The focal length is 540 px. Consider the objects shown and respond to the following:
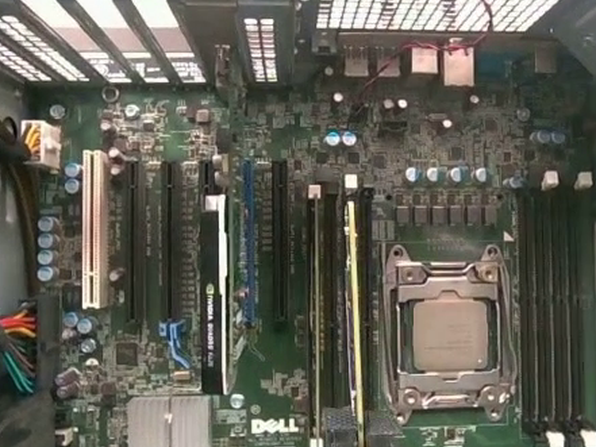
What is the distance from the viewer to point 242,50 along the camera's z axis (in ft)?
0.82

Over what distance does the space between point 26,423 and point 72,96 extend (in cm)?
17.5

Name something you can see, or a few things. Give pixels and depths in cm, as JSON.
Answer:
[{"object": "square silver CPU socket", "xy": [448, 334], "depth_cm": 30.0}]

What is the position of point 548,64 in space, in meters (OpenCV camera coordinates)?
(0.139, -0.089, 0.291)

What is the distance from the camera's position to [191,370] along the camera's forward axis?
0.997 ft

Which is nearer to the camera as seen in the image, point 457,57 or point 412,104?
point 457,57

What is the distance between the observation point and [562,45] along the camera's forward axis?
0.29 m

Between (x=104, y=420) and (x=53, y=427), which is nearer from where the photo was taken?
(x=53, y=427)

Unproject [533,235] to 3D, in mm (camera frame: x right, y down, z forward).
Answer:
(140, 7, 311)

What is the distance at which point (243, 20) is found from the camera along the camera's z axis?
21.9cm

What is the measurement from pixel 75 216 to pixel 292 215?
0.398 ft

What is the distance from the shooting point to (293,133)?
1.023ft

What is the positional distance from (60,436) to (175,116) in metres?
0.19

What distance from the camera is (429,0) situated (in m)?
0.24

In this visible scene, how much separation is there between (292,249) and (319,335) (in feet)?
0.17

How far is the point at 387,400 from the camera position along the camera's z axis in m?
0.30

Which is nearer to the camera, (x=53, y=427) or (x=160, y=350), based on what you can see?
(x=53, y=427)

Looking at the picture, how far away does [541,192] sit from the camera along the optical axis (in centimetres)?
30.6
